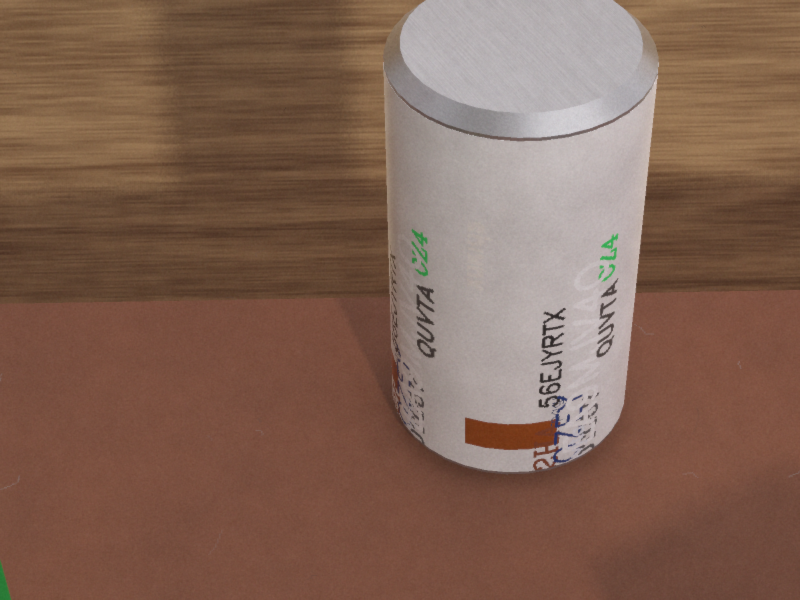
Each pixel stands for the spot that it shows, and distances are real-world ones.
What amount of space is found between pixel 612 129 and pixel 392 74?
5.4cm

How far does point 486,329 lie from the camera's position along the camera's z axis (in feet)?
1.42

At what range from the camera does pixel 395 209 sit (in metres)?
0.43

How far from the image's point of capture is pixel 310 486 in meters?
0.47

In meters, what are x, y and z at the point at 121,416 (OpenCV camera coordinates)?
(-0.079, 0.033, 0.491)

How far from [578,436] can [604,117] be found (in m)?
0.10

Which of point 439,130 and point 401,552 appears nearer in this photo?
point 439,130

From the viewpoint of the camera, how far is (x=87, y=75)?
30.77 inches

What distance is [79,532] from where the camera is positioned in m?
0.46

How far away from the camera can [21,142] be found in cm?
80.7

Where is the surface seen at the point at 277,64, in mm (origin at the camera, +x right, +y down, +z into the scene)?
(-55, -106, 778)

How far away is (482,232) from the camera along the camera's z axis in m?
0.41

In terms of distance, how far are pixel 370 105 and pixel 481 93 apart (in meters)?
0.40

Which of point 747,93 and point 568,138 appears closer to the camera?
point 568,138

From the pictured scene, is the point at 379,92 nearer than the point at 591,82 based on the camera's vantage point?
No

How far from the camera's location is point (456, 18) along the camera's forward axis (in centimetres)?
41.9

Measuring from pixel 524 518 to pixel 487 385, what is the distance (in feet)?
0.14
